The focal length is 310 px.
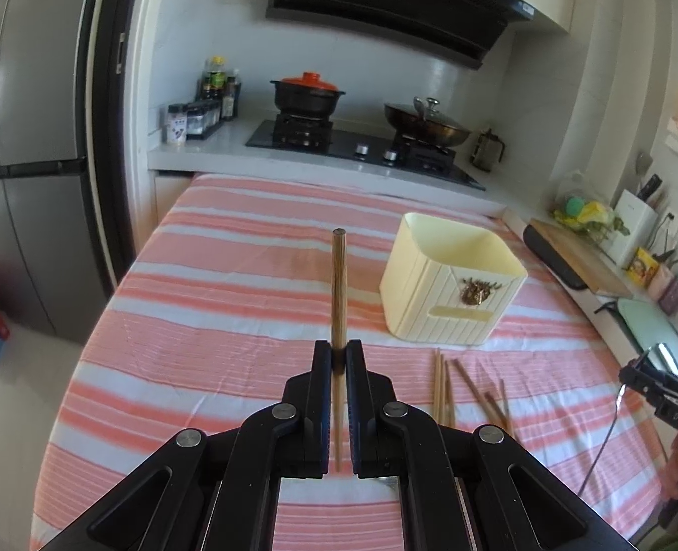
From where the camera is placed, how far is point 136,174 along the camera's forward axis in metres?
0.61

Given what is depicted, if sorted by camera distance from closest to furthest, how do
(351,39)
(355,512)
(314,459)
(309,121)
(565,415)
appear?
(314,459) < (355,512) < (565,415) < (309,121) < (351,39)

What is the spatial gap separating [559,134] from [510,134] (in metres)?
0.29

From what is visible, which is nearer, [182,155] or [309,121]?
[182,155]

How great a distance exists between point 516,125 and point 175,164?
49.85 inches

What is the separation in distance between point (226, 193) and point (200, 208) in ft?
0.28

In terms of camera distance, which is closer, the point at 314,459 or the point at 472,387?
the point at 314,459

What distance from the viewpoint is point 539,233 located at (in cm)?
69.2

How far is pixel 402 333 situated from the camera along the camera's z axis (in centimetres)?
38.5

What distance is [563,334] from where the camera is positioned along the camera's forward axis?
0.47 m

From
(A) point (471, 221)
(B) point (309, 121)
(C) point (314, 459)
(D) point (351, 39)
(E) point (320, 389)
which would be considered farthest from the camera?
(D) point (351, 39)

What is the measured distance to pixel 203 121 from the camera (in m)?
0.75

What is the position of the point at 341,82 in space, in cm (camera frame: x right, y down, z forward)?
(1.2, -78.0, 107.2)

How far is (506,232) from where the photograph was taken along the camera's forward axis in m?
0.79

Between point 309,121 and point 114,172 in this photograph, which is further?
point 309,121

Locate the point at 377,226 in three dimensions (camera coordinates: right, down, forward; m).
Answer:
(0.080, -0.101, 0.631)

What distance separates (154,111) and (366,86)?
2.759 ft

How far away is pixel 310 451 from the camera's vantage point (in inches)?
2.58

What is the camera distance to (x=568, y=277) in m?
0.58

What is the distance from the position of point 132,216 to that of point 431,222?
711 mm

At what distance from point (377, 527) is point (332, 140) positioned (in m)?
1.00

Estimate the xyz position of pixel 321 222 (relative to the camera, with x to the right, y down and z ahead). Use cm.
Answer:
(-3.4, -10.2, 59.1)

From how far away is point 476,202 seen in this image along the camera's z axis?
819 mm
